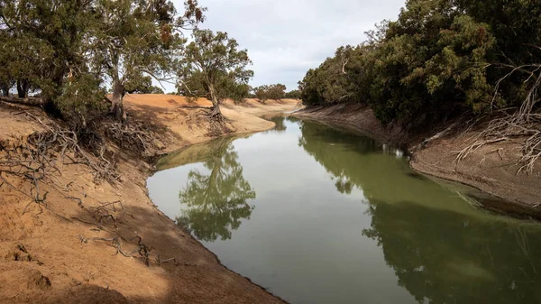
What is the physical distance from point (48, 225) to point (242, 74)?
2905 cm

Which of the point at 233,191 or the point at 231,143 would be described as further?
the point at 231,143

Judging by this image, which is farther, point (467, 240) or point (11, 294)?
point (467, 240)

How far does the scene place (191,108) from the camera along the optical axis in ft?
114

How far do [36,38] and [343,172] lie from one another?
14.9 metres

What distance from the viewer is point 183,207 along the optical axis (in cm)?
1263

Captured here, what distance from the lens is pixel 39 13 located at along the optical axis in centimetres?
1169

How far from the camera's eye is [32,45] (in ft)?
38.1

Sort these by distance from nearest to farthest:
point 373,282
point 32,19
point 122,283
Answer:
point 122,283 → point 373,282 → point 32,19

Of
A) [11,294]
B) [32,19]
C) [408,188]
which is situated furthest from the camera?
[408,188]

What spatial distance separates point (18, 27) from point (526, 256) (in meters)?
17.6

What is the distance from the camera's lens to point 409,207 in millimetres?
11820

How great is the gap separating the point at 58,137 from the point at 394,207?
1213 cm

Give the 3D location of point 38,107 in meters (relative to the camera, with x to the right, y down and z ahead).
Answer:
(-9.73, -1.85, 13.67)

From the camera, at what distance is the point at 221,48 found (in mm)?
31719

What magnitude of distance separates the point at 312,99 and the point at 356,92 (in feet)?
88.9

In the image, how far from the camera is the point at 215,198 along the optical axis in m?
13.9

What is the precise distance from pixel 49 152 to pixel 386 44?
18.6 meters

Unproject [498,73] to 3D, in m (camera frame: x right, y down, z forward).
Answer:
(11.41, -3.93, 16.34)

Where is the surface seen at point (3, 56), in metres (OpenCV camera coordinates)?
(-9.21, -3.29, 11.23)

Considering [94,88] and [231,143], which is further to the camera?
[231,143]

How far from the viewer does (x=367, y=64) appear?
2884 cm

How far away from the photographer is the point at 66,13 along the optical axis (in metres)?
12.1
